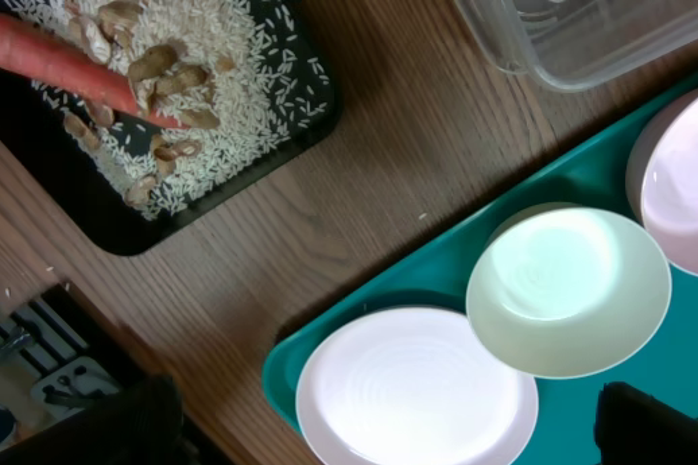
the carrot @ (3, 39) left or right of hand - left
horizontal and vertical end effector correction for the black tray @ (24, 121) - left 234 mm, then up 20 mm
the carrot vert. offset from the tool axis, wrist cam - up 68 mm
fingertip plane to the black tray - 212 mm
